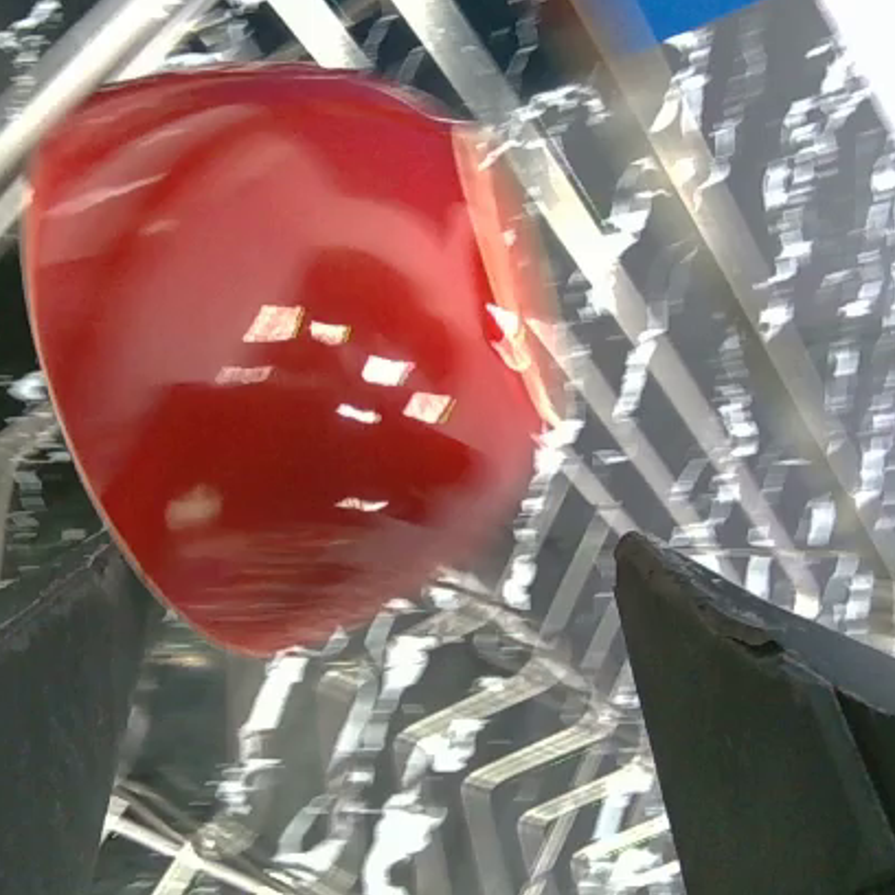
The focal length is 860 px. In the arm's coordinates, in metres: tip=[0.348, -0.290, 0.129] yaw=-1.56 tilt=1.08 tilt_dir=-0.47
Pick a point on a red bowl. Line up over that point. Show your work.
Red bowl: pixel (284, 275)
Spot straight below the gripper: (124, 522)
Offset right in the picture ≈ -0.031 m, after correcting for the viewing angle (in raw pixels, the point is right of the landing spot)
Offset up in the picture ≈ 0.042 m
Picture right, in the arm's axes = (cos(yaw), sin(yaw)) = (cos(-1.56), sin(-1.56)) = (0.011, -1.000)
Picture up, in the arm's axes = (-sin(yaw), cos(yaw)) = (1.000, 0.011)
Move = offset right × picture right + offset up × picture up = -0.031 × (0.011, -1.000) + 0.042 × (1.000, 0.011) = (0.042, 0.031) m
New position = tip + move = (0.348, -0.290) + (0.042, 0.031) = (0.390, -0.259) m
Distance to move = √(0.042² + 0.031²) = 0.052 m
Lined up before moving (within 0.02 m)? 0.052 ≥ 0.02, so no
